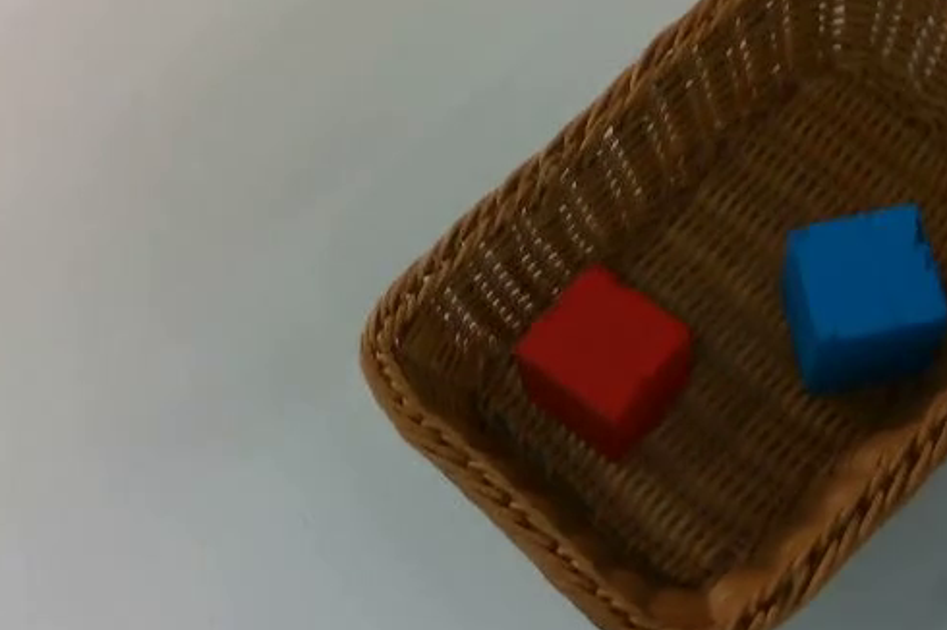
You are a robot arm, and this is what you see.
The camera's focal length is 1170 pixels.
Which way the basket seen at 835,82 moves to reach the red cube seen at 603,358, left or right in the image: left.
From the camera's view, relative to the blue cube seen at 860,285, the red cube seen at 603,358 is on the left.
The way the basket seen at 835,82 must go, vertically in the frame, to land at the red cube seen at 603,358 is down.
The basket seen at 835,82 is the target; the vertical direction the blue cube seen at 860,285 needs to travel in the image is up.
